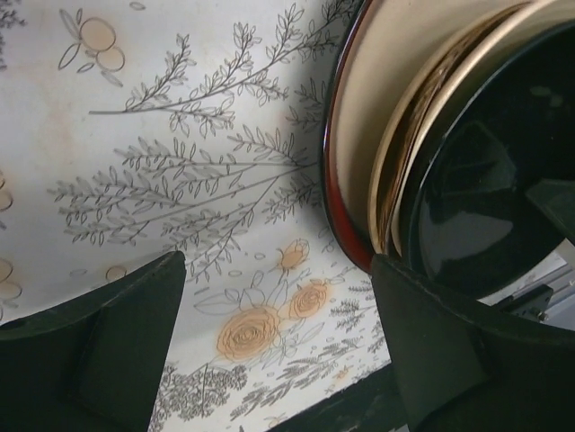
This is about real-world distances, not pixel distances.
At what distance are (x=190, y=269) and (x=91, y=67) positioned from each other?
0.094 meters

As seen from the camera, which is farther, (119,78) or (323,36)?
(323,36)

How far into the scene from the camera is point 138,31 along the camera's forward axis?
0.388 ft

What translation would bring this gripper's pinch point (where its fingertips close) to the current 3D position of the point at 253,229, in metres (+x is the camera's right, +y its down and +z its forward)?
(-0.012, -0.013, 0.027)

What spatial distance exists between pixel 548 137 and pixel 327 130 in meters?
0.137

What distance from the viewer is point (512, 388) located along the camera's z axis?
0.061 meters

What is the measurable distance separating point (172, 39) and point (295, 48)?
0.050 meters

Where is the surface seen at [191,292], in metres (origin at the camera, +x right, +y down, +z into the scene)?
(-0.044, 0.036, 0.176)

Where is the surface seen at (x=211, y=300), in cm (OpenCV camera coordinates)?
(-3.6, 4.2, 18.4)

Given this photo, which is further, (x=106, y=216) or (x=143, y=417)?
(x=106, y=216)

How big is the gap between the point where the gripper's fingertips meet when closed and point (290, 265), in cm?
5.1

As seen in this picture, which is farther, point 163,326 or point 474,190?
point 474,190

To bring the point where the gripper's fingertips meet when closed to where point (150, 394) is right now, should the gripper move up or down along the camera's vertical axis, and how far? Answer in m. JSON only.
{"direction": "down", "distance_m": 0.039}

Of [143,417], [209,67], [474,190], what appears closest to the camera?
[143,417]

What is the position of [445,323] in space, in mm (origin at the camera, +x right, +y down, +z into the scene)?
(40, 25, 85)

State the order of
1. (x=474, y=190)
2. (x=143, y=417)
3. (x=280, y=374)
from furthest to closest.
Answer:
1. (x=280, y=374)
2. (x=474, y=190)
3. (x=143, y=417)

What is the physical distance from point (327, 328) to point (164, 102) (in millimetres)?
179

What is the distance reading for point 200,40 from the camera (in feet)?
0.421

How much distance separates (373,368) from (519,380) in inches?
10.27

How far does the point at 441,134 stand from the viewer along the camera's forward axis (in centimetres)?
14.2

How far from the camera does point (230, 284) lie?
186 millimetres

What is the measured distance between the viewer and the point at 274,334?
0.219m

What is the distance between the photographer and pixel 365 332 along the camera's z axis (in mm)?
266

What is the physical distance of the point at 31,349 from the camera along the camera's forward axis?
0.060 metres

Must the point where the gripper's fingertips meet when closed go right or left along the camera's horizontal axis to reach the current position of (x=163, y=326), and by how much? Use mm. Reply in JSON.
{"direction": "left", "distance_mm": 41}

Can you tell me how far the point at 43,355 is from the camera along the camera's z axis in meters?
0.063

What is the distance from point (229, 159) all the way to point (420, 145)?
0.079 metres
